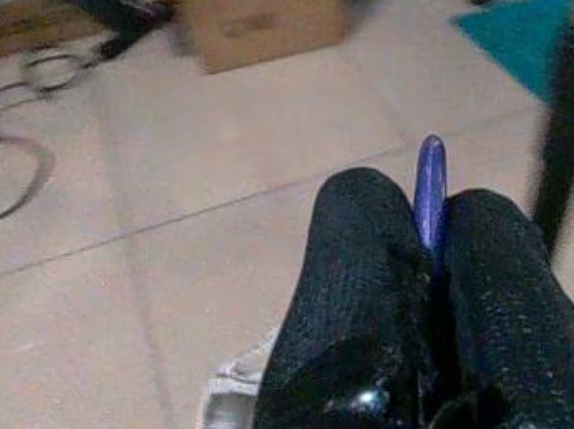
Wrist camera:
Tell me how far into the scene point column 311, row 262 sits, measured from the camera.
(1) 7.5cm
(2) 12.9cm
1

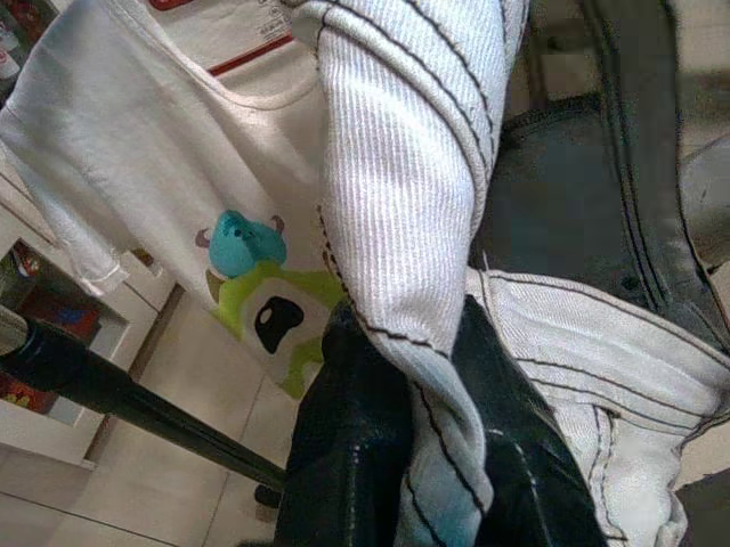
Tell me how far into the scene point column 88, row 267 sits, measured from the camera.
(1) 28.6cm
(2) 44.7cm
2

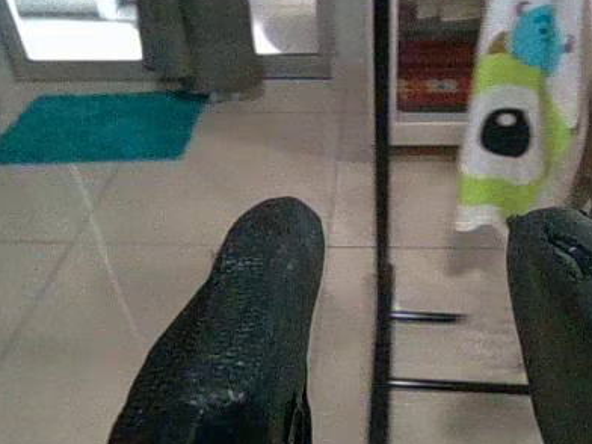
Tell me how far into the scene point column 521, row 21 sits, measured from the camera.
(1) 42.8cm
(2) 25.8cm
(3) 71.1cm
3

